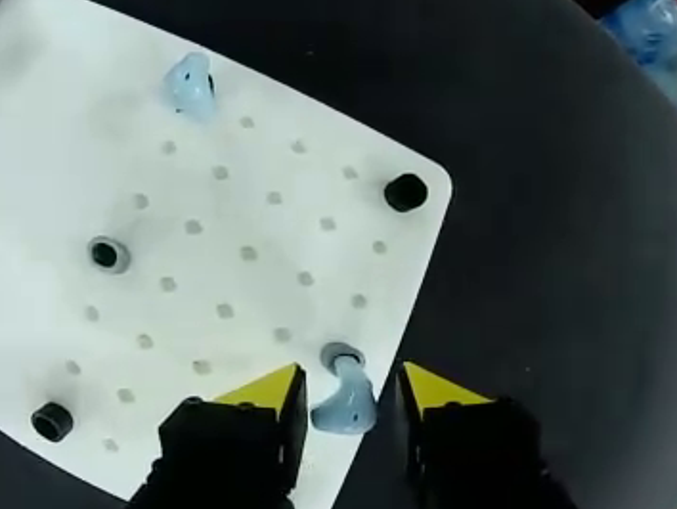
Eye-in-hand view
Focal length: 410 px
The spot at column 308, row 341 is how far from the pale blue earbud at column 345, row 397? [meters] Just the number.
=> 0.034
Could you estimate how far the pale blue earbud at column 345, row 397 is from the camera? [meters] Just the number.
=> 0.099
What is the distance between the camera and the spot at column 389, row 412? [meters] Just the number.
=> 0.143
Let me know the depth of the spot at column 316, row 314. [meters] Just the number.
=> 0.132
Q: distance between the spot at column 526, row 138 and the spot at column 389, row 412? [meters] Just the number.
=> 0.138
Tell me the distance between the camera and the spot at column 526, row 138. [meters] Just the number.
=> 0.173
Kindly provide the distance between the spot at column 205, row 238 and the spot at column 316, row 314. [meters] Just the number.
=> 0.043
